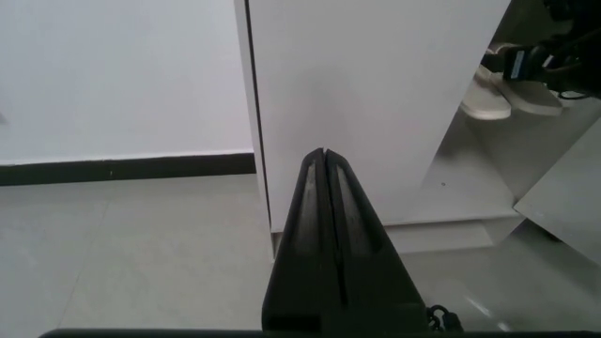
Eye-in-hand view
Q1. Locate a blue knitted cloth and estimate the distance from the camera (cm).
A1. This image doesn't seem to have a blue knitted cloth in it.

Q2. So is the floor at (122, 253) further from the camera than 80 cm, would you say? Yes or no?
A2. no

